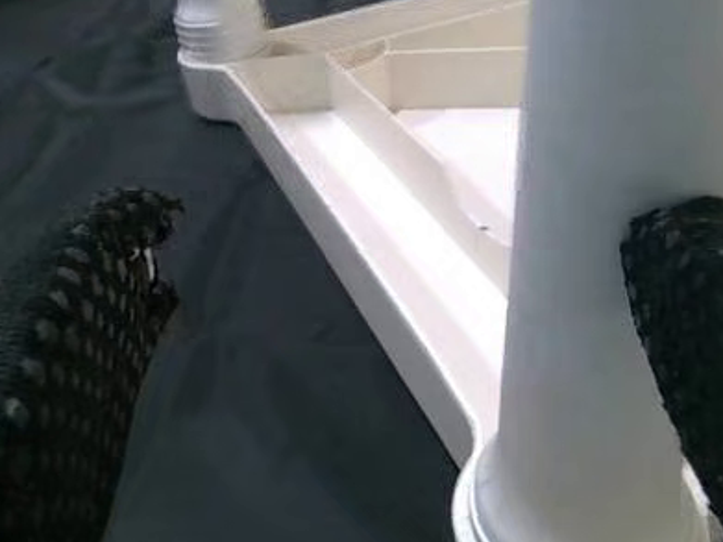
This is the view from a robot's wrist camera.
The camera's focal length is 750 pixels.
Which is the closer of the two, point [159, 130] or point [607, 148]?
[1] point [159, 130] [2] point [607, 148]

2

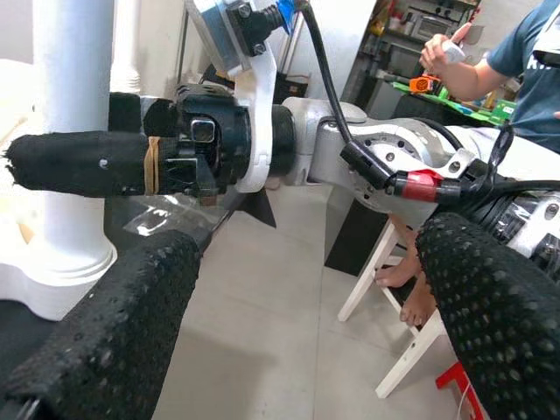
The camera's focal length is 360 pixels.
Which is the closer of the two, point [537, 94] or point [506, 267]?
[1] point [506, 267] [2] point [537, 94]

1

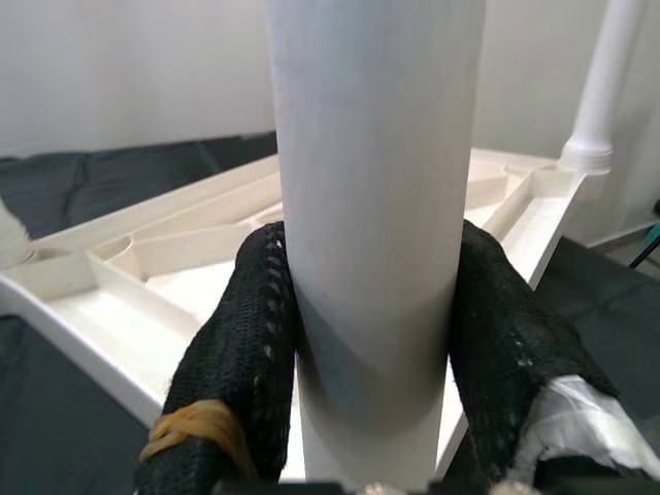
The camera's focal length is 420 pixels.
Which is the closer of the two, point [392, 476] or point [310, 156]?
[1] point [310, 156] [2] point [392, 476]

1

